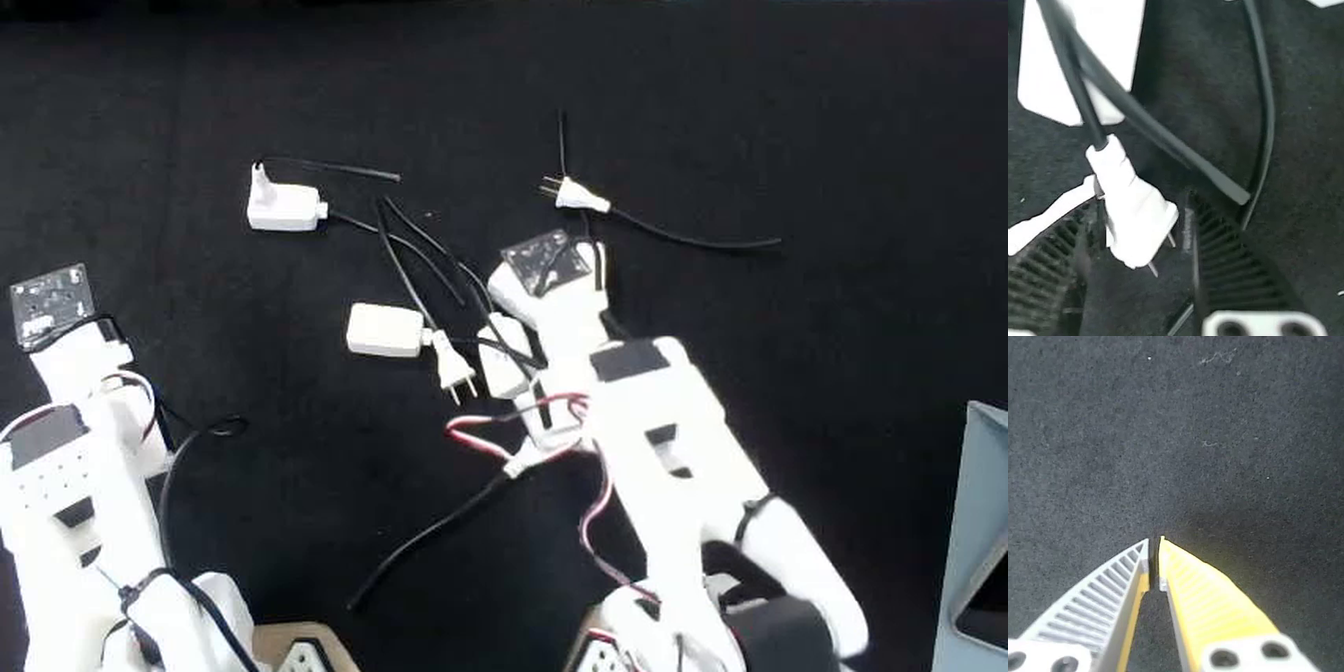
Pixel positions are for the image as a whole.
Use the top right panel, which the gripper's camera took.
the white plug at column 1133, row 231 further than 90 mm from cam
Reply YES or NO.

YES.

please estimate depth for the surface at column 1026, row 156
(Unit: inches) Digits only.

5.1

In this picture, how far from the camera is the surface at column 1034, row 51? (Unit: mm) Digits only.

98

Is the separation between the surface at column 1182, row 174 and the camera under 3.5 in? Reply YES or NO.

NO.

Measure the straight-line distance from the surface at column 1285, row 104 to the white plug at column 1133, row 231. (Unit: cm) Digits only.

6.4

